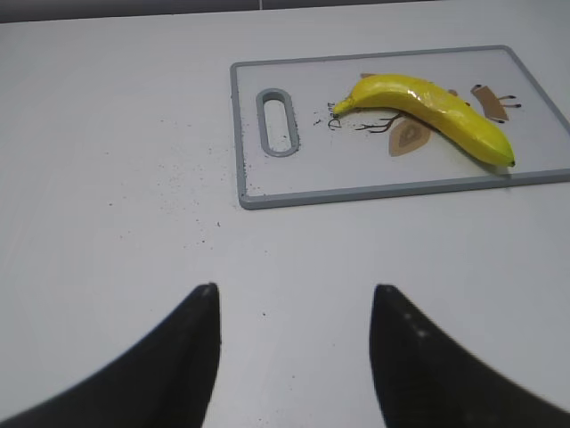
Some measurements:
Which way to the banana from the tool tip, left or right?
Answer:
Right
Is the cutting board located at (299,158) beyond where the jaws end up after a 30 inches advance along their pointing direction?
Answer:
Nope
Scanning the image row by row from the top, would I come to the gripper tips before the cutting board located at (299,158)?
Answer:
Nope
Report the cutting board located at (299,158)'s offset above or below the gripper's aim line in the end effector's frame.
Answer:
Down: 1.7 inches
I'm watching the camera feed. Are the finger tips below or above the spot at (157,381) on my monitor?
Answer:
Above
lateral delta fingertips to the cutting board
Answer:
Right: 0.3 inches
